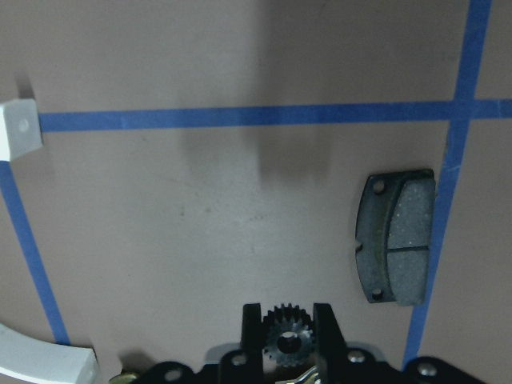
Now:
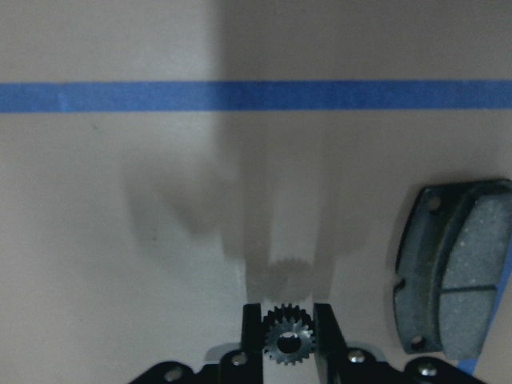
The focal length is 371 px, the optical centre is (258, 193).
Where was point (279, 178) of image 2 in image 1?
[268, 171]
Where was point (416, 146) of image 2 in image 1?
[362, 147]
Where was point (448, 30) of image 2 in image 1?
[376, 71]
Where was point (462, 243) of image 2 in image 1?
[398, 215]
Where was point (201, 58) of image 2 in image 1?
[214, 93]
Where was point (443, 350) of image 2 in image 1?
[395, 298]
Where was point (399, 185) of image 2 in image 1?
[352, 174]
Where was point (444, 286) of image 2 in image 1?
[389, 247]
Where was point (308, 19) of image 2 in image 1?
[282, 67]
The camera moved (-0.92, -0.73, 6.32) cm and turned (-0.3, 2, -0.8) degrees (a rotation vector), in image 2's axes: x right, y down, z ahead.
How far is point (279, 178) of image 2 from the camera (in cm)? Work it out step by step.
In image 1: (268, 171)
Lens distortion: small
Without the rotation = (268, 171) rotated by (0.3, -2, 0.8) degrees = (255, 169)
Disparity in x = 255 - 279 = -24 px
Pixels from centre = 255 - 258 = -3 px
Depth = (focal length * move right - pixels from centre * move ahead) / disparity = (371 * (-0.92) - (-3) * 6.32) / (-24) = (-341.32 - (-18.96)) / (-24) = -322.36 / (-24) = 13.4 cm
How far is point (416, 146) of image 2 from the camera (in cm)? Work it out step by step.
In image 1: (362, 147)
Lens distortion: small
Without the rotation = (362, 147) rotated by (0.3, -2, 0.8) degrees = (349, 147)
Disparity in x = 349 - 416 = -67 px
Pixels from centre = 349 - 258 = 91 px
Depth = (focal length * move right - pixels from centre * move ahead) / disparity = (371 * (-0.92) - 91 * 6.32) / (-67) = (-341.32 - 575.12) / (-67) = -916.44 / (-67) = 13.7 cm
